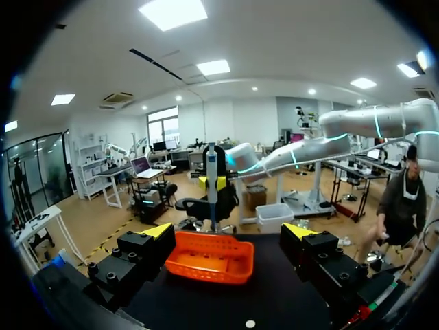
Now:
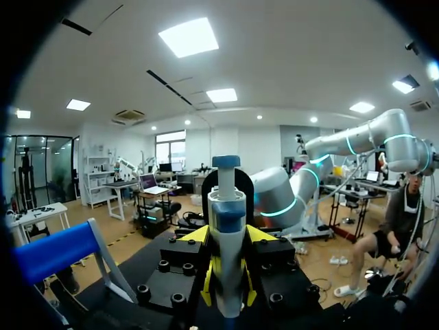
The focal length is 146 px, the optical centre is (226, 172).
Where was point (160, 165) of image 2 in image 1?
[154, 144]
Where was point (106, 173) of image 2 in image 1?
[100, 161]
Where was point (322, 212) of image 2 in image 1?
[323, 187]
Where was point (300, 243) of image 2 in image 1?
[303, 221]
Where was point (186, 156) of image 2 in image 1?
[180, 132]
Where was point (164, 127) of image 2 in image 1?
[155, 105]
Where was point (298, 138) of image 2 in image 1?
[298, 110]
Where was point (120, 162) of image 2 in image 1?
[110, 149]
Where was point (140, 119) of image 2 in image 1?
[130, 101]
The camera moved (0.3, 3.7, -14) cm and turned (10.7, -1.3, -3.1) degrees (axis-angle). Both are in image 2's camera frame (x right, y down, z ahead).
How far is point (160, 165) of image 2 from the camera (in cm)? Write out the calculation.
In image 1: (154, 144)
Lens distortion: too large to triangulate
Estimated depth ≈ 565.5 cm
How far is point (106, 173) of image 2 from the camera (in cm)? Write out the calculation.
In image 1: (100, 161)
Lens distortion: too large to triangulate
Estimated depth ≈ 349.7 cm
